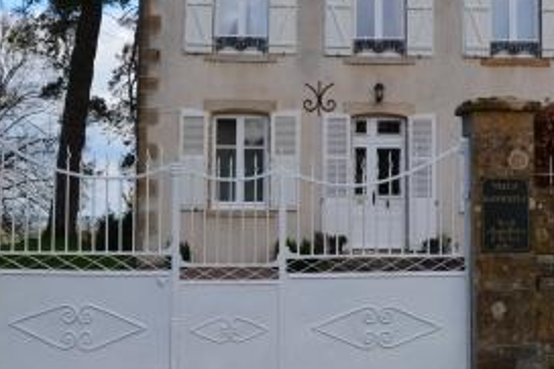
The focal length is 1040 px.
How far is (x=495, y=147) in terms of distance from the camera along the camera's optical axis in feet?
27.5

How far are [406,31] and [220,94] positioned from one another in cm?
307

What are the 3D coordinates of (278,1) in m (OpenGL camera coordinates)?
(0.01, 2.86, -16.14)

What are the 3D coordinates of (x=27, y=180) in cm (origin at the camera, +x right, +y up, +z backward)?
(-192, 4, -835)

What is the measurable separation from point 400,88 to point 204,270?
8.22 metres

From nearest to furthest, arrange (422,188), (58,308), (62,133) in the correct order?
(58,308) → (422,188) → (62,133)

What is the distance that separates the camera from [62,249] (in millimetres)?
8566

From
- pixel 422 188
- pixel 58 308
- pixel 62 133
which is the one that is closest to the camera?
pixel 58 308

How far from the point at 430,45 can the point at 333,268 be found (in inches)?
329

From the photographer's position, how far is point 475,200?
8380 millimetres

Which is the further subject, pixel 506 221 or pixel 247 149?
pixel 247 149

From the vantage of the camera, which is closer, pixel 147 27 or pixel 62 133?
pixel 147 27

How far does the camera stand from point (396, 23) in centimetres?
1643

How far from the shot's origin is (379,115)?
53.2ft

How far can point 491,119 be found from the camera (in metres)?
8.39

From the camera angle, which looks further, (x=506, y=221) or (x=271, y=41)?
(x=271, y=41)

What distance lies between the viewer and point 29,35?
22.7 metres

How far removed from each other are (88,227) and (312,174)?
7.53 m

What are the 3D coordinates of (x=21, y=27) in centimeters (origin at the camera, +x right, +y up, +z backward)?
(-537, 334, -2250)

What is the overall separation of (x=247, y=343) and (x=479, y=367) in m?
1.84

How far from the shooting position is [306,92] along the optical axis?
53.0 ft

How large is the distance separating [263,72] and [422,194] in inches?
125

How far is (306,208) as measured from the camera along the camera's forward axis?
15.0 metres
